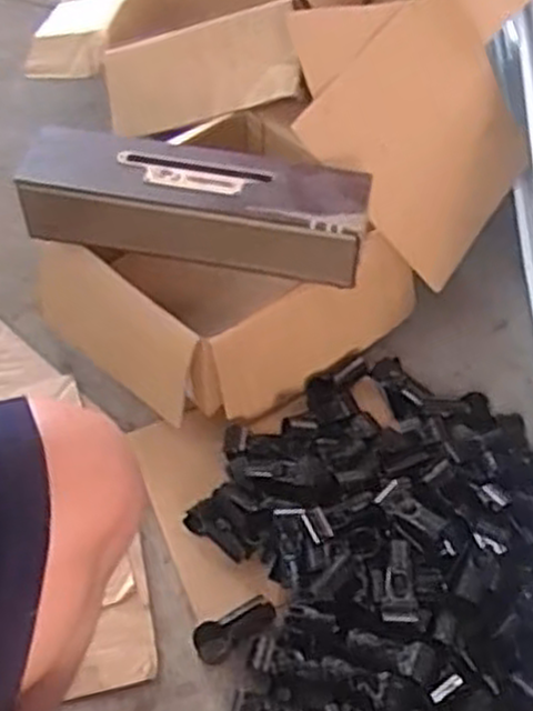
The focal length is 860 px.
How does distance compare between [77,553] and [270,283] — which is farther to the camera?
[270,283]

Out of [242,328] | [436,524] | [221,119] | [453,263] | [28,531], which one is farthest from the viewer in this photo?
[221,119]

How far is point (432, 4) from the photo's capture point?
1097 millimetres

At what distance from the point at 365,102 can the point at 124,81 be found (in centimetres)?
45.4

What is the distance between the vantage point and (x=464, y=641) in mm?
790

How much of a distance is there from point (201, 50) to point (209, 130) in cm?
14.3

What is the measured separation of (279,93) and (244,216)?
28.2 cm

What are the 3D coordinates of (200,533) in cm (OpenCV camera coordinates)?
(-6.9, 18.8, 89.9)

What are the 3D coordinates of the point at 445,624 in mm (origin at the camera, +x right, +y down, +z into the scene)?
(168, 252, 787)

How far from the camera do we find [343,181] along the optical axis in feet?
3.064

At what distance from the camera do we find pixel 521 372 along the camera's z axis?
3.302 feet

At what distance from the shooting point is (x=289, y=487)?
89.6 cm

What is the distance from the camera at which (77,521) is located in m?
0.458

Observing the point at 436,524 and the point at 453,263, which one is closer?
the point at 436,524

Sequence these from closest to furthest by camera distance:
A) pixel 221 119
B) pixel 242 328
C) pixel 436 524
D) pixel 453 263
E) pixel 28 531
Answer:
pixel 28 531, pixel 436 524, pixel 242 328, pixel 453 263, pixel 221 119

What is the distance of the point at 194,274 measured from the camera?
1017mm

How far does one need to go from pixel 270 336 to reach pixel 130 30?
656 mm

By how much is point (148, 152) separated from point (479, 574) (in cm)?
58.7

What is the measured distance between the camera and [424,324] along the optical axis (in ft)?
3.549

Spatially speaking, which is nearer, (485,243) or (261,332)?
(261,332)

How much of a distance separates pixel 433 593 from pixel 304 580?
0.410ft

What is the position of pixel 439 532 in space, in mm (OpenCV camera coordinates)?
(166, 171, 815)

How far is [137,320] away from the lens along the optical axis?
1.096m
